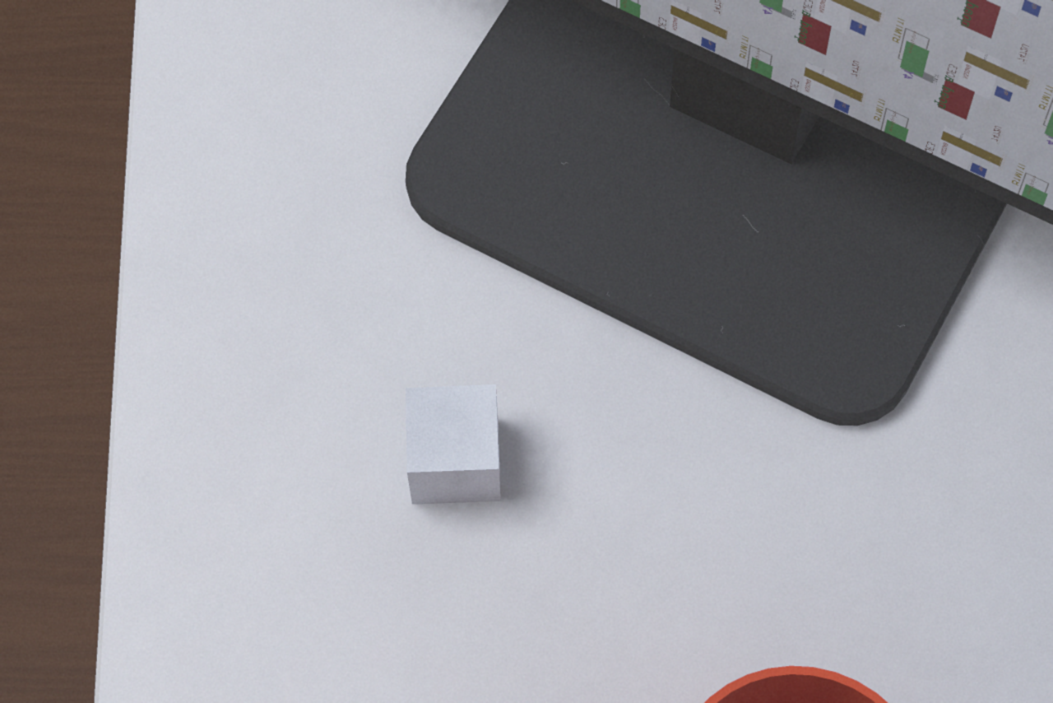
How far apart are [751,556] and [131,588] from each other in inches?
9.22

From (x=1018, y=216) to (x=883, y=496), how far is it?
5.29 inches

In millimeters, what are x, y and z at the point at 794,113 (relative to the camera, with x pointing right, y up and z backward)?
(103, 92, -949)

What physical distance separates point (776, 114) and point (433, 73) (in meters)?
0.15

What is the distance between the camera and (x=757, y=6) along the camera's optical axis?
0.88 metres

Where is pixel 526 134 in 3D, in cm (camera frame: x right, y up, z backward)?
(0.0, 8.7, -99.1)

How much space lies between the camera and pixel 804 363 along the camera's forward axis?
3.114 feet

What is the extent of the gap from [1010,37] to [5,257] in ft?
4.18

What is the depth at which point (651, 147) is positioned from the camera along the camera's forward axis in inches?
38.91

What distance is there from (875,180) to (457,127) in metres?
0.17

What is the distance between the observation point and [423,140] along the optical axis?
3.251 ft

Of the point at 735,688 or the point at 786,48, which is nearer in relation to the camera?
the point at 735,688

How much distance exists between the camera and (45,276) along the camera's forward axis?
1.94m

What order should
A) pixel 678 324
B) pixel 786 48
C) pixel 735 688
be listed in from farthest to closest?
pixel 678 324 → pixel 786 48 → pixel 735 688

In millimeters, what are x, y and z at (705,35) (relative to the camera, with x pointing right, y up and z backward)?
(66, 117, -913)

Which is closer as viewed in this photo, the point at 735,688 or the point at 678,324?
the point at 735,688

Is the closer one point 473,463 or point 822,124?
point 473,463

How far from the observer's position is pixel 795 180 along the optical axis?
3.219 ft

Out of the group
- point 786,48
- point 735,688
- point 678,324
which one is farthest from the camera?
point 678,324

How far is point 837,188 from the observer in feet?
3.21

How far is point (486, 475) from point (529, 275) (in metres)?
0.10

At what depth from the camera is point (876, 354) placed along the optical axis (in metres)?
0.95

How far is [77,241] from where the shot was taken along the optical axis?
195.4 centimetres
